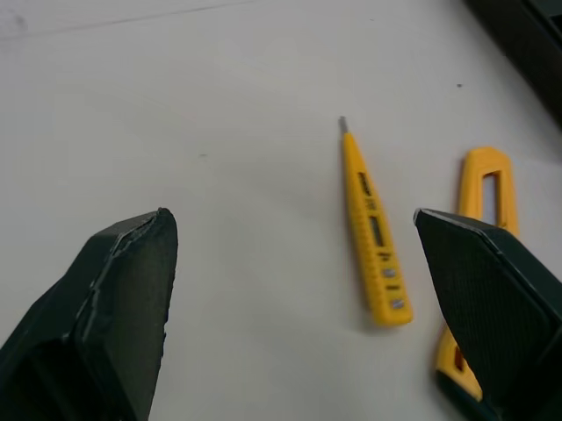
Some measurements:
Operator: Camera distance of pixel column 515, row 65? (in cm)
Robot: I'd estimate 21.6 cm.
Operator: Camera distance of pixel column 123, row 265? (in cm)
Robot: I'd estimate 6.4 cm.
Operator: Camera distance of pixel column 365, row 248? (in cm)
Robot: I'd estimate 16.2 cm.
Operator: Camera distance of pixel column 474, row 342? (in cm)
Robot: I'd estimate 7.4 cm.
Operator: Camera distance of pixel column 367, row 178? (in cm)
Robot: I'd estimate 18.2 cm.
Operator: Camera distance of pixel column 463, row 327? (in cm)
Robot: I'd estimate 7.8 cm.
